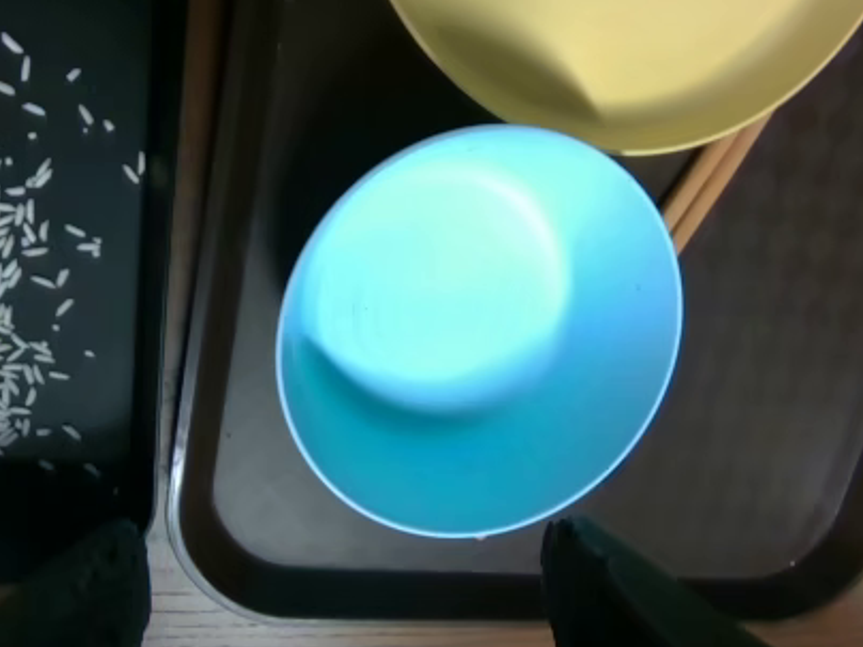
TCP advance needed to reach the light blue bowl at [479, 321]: 14.3 cm
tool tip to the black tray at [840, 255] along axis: 17.9 cm
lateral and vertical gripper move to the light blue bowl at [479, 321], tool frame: 4.8 cm to the right, 3.7 cm down
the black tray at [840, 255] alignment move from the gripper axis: 19.5 cm to the right, 2.7 cm down
